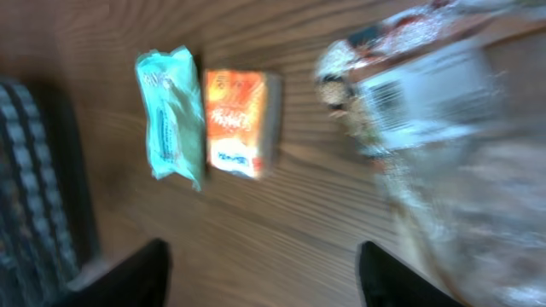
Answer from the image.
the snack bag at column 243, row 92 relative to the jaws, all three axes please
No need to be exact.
left: 2 cm; up: 3 cm; forward: 11 cm
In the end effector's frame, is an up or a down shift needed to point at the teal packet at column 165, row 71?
up
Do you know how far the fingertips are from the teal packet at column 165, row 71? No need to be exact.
20 cm
